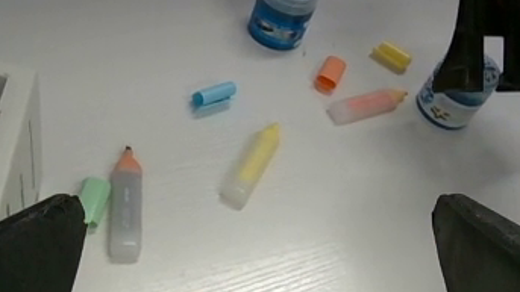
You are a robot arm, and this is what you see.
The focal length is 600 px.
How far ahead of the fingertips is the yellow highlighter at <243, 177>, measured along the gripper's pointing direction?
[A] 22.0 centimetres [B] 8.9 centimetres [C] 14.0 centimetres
A
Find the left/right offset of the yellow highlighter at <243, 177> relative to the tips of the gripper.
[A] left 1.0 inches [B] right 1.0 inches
A
